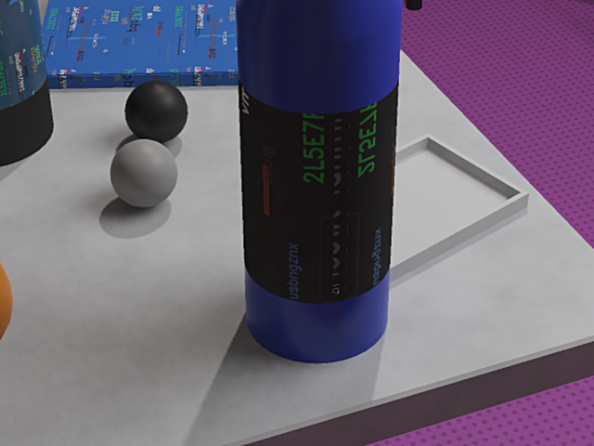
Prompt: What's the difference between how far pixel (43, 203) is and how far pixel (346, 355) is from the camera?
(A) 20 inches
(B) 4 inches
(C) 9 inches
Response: B

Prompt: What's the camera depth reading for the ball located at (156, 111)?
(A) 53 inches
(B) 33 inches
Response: B

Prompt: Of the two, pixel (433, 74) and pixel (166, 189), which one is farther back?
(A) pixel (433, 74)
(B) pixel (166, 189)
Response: A

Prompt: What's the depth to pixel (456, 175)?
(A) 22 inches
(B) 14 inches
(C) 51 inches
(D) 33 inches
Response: D

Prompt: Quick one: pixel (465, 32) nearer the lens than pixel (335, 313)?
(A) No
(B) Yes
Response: A

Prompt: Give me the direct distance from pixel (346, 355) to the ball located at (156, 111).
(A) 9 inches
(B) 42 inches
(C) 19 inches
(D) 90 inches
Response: A

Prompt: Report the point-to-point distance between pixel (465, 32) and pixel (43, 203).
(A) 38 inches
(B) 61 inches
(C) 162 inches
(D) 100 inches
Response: B

